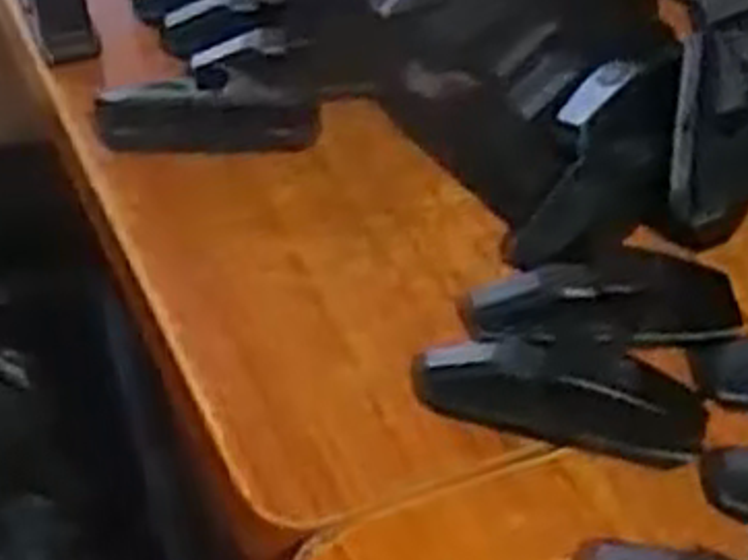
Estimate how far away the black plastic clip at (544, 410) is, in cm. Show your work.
Opposite edges: (415, 362), (705, 421)
Real size ≈ 8.0 cm
Size in the image = √((705 - 415)² + (421 - 362)²) = 296 px
Focal length ≈ 1420 px
Depth = focal length × real size / size in the image = 1420 × 8.0 / 296 = 38.4 cm
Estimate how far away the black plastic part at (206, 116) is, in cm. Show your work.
Opposite edges: (93, 115), (320, 120)
Real size ≈ 7.5 cm
Size in the image = √((320 - 93)² + (120 - 115)²) = 227 px
Depth = focal length × real size / size in the image = 1420 × 7.5 / 227 = 46.9 cm
